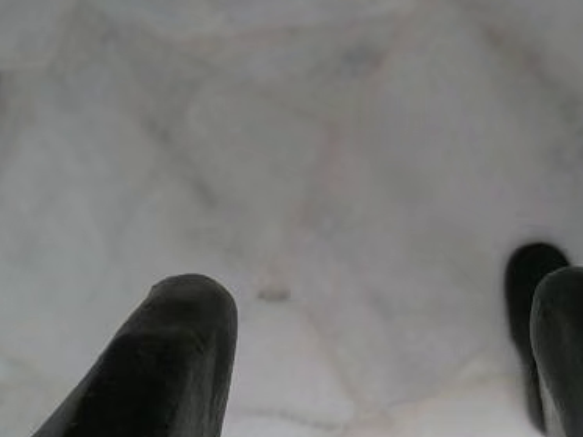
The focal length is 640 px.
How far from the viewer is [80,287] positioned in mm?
703

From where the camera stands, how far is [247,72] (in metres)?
0.68

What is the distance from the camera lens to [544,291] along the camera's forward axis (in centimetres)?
9.9

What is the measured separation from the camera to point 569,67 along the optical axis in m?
0.62

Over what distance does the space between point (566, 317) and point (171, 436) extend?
0.189 ft

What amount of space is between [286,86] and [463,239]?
23.8cm

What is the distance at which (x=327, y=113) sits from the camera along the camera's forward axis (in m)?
0.66

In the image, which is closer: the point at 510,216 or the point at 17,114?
the point at 510,216

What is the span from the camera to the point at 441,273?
62.8 centimetres

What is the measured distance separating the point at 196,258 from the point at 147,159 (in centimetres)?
11.6

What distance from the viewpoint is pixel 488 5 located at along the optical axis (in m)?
0.64

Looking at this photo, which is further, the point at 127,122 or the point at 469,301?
the point at 127,122

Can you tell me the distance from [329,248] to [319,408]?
16.5cm

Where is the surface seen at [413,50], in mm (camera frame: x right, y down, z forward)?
(123, -168, 646)

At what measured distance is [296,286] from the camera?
656mm

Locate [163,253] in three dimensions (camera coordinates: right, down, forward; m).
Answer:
(-0.135, 0.038, 0.686)

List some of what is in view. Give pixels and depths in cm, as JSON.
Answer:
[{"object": "pale marble floor", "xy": [310, 102], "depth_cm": 66.3}]
